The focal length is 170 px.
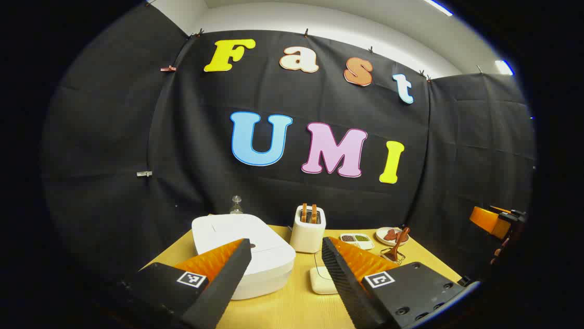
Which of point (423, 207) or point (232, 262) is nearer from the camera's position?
point (232, 262)

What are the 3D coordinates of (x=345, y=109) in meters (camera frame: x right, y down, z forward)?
(0.288, -0.331, 0.806)

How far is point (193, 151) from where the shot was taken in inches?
30.38

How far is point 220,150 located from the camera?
2.687 ft

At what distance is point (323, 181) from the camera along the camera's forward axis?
2.702 ft

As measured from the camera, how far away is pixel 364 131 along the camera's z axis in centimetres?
80.7

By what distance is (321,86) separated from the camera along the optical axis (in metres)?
0.803

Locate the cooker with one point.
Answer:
(266, 260)

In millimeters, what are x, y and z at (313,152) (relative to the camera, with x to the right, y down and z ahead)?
(105, -68, 821)

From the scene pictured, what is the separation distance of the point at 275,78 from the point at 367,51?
70.9 centimetres

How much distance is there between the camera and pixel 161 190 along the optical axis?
74.5cm

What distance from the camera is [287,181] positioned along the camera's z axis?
833mm

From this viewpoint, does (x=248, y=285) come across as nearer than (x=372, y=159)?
Yes

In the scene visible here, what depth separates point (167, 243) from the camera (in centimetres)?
69.7

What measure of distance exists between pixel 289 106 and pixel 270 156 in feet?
1.028

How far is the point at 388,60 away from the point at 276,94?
0.861 metres

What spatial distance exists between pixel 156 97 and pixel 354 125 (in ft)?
3.802
